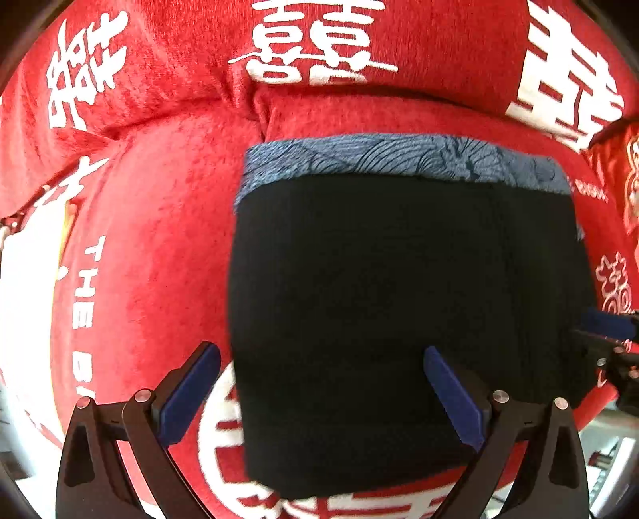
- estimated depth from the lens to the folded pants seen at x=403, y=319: 98 millimetres
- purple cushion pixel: not in view
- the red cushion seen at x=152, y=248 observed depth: 192 millimetres
